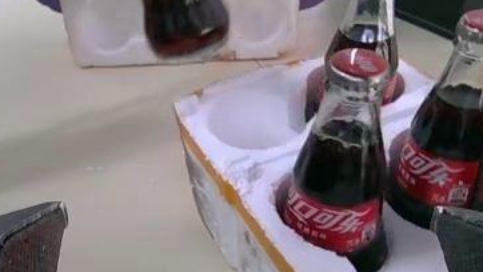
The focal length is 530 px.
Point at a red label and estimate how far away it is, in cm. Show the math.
Location: (338, 228)
Edge pixels: (284, 215), (380, 227)
Apparent size = √((380 − 284)² + (227 − 215)²) = 97 px
True size ≈ 5.0 cm
Distance = focal length × true size / apparent size = 530 × 5.0 / 97 = 27.3 cm
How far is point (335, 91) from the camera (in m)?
0.241
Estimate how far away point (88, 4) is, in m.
0.542
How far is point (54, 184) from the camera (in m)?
0.468
